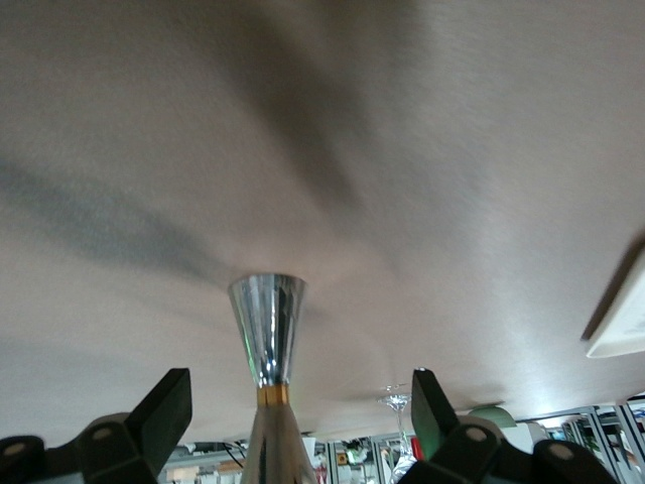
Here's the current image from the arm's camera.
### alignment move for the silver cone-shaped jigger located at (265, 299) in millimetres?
Left 18mm / up 35mm

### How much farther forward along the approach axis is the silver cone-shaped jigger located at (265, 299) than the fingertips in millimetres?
24mm

